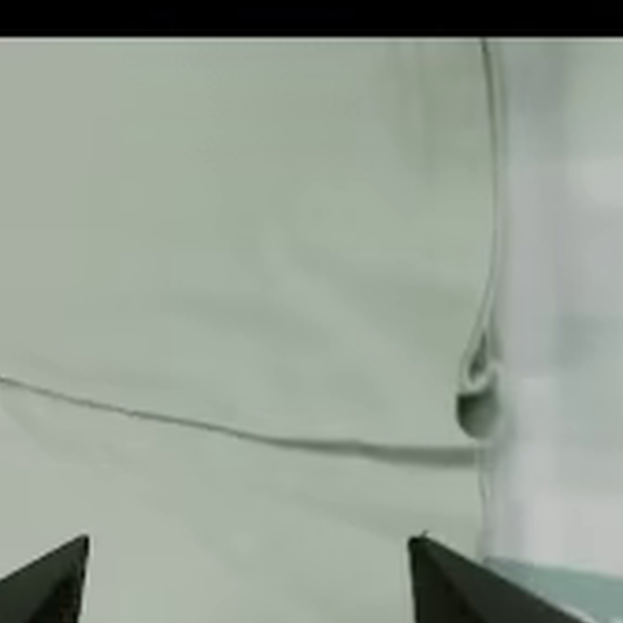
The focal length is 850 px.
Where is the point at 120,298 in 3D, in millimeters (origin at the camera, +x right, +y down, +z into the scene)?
(-73, -5, 322)

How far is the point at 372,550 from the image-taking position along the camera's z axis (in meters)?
0.297

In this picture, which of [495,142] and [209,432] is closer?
[495,142]

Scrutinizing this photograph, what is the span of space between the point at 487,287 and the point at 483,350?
1.9 centimetres

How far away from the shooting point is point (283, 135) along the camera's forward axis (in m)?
0.261

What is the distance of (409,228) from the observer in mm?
249

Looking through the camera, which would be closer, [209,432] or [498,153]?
[498,153]

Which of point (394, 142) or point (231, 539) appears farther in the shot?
point (231, 539)

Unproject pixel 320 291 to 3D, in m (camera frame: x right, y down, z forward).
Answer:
(0.003, -0.006, 0.272)

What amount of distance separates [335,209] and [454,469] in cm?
8.9

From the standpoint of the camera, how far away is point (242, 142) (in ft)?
0.885

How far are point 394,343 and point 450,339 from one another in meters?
0.017

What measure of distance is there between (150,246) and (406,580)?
0.149 meters

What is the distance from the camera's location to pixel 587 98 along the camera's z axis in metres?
0.216

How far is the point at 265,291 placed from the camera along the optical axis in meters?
0.284

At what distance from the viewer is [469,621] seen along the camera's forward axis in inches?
6.19

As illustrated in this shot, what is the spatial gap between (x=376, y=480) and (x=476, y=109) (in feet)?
0.407

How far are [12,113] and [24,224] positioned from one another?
0.143 ft

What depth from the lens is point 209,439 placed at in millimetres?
322

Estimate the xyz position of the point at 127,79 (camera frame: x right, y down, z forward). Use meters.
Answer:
(-0.061, -0.076, 0.285)

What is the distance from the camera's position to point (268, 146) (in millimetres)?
265
